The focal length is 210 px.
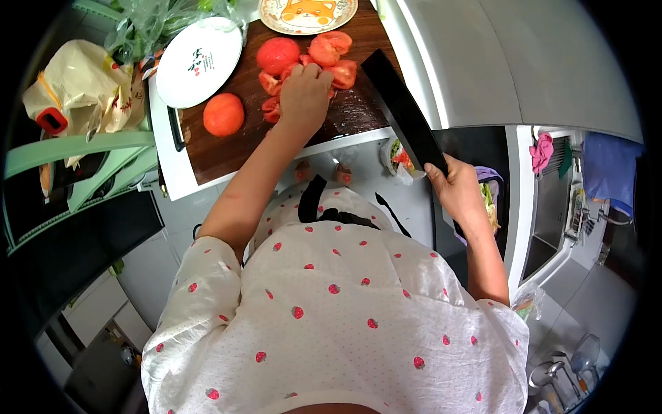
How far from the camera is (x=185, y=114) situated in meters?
0.320

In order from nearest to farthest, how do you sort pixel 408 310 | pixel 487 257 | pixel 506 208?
pixel 408 310 → pixel 487 257 → pixel 506 208

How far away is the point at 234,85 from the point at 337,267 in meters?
0.351

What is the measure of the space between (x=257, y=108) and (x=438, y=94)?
337 millimetres

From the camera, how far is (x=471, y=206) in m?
0.217

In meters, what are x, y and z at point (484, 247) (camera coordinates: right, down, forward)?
(0.204, 0.054, 0.216)

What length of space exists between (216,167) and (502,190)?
0.823 metres

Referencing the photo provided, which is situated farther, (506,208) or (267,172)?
(506,208)

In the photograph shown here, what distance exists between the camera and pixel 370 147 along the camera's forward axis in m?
1.147

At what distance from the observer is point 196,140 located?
341 mm

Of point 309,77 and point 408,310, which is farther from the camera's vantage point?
point 309,77

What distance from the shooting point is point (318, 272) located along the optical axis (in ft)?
0.582

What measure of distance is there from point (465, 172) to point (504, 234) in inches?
22.55

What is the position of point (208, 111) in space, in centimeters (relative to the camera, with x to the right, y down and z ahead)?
(-19.3, -15.3, 28.2)

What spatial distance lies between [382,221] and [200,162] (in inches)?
14.20

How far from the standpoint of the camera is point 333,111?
0.346m

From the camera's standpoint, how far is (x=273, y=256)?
7.59 inches

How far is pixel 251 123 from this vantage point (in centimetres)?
34.5

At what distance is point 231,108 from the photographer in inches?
11.48

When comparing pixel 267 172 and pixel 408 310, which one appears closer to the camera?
pixel 408 310

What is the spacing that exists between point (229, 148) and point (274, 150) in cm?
14.9

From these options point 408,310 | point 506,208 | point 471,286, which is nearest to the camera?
point 408,310

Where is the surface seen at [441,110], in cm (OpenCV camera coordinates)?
(21.7, -17.9, 33.0)
